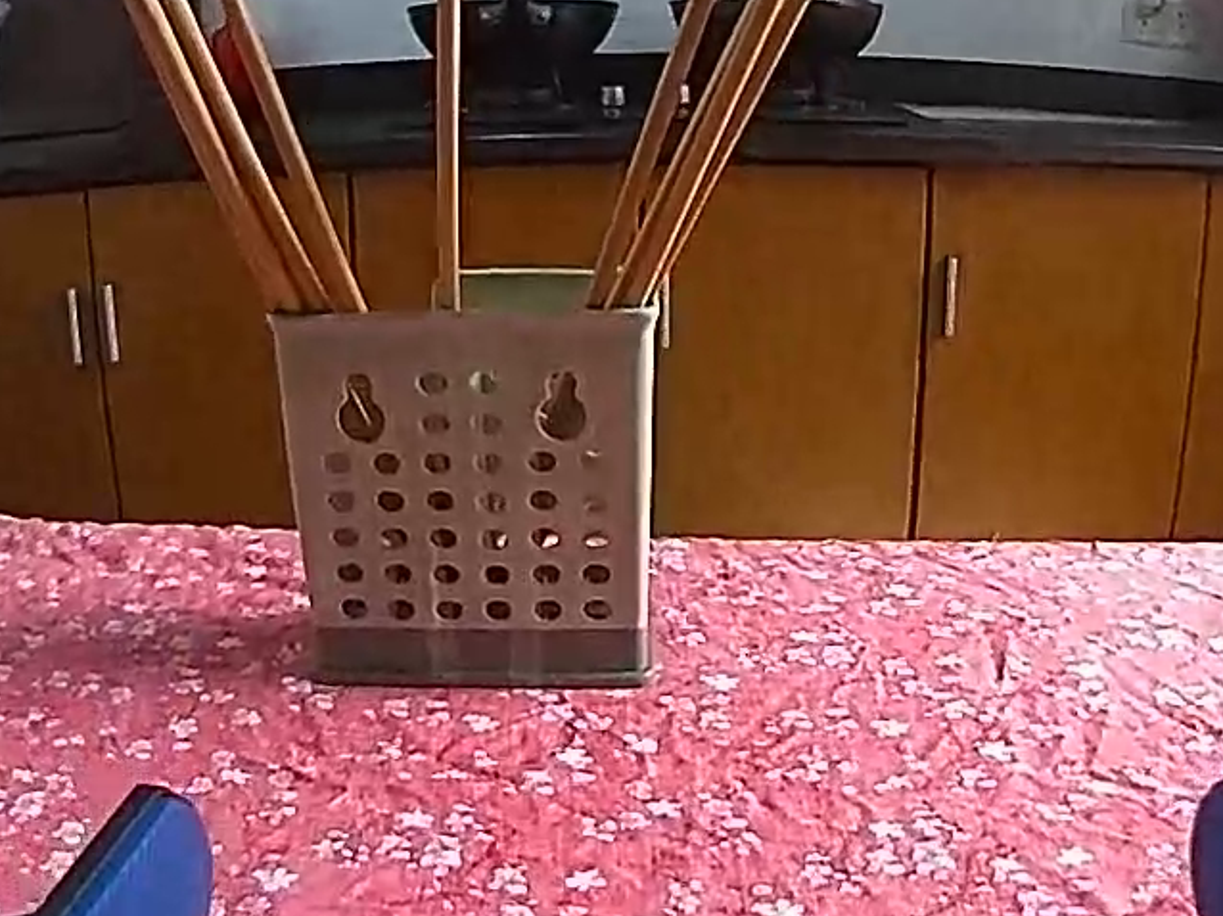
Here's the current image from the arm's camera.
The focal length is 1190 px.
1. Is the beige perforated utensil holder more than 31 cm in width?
No.
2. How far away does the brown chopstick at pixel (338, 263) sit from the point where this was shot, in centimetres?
The photo places the brown chopstick at pixel (338, 263) at a depth of 36.6 cm.
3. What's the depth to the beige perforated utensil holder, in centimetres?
In camera coordinates, the beige perforated utensil holder has a depth of 39.8 cm.
